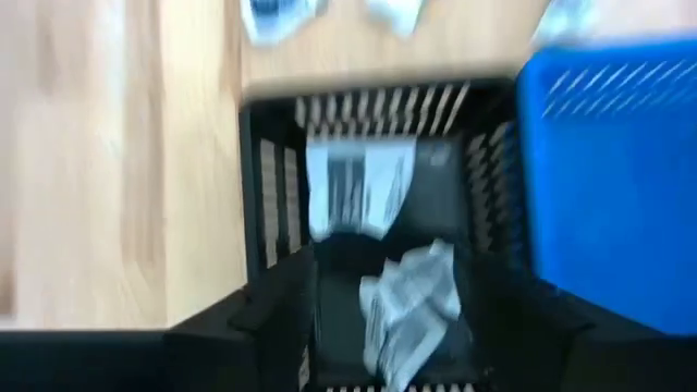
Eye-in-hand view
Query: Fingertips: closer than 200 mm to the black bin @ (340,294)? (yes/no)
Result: Yes
